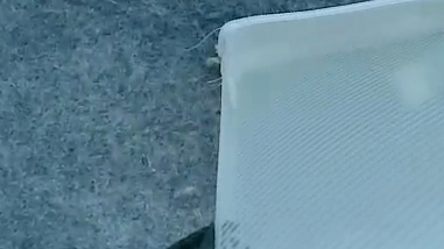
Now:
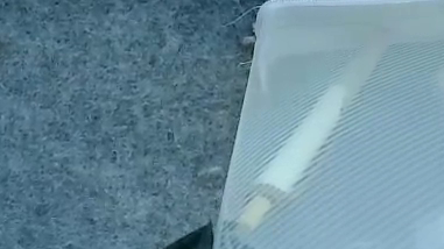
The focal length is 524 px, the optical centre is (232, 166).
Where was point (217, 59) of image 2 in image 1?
[183, 83]
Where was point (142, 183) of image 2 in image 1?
[122, 209]
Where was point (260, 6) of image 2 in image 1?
[221, 27]
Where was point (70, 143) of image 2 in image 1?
[49, 176]
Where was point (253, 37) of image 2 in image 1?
[216, 58]
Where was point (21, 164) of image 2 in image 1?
[4, 201]
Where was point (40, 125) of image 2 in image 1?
[18, 161]
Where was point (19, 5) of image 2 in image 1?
out of view
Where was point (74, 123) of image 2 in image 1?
[51, 157]
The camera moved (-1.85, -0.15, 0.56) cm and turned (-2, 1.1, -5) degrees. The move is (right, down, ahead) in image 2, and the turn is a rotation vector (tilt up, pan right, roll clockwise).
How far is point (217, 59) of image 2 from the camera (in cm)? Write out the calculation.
Same point in image 1: (183, 83)
Lens distortion: small
Without the rotation = (183, 83) rotated by (2, -1.1, 5) degrees = (181, 60)
Disparity in x = 181 - 217 = -36 px
Pixels from centre = 181 - 232 = -51 px
Depth = (focal length · move right - pixels from centre · move ahead) / disparity = (524 · (-1.85) - (-51) · 0.56) / (-36) = (-969.4 - (-28.56)) / (-36) = -940.84 / (-36) = 26.1 cm
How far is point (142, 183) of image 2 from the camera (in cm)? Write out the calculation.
Same point in image 1: (122, 209)
Lens distortion: small
Without the rotation = (122, 209) rotated by (2, -1.1, 5) degrees = (109, 181)
Disparity in x = 109 - 142 = -33 px
Pixels from centre = 109 - 232 = -123 px
Depth = (focal length · move right - pixels from centre · move ahead) / disparity = (524 · (-1.85) - (-123) · 0.56) / (-33) = (-969.4 - (-68.88)) / (-33) = -900.52 / (-33) = 27.3 cm
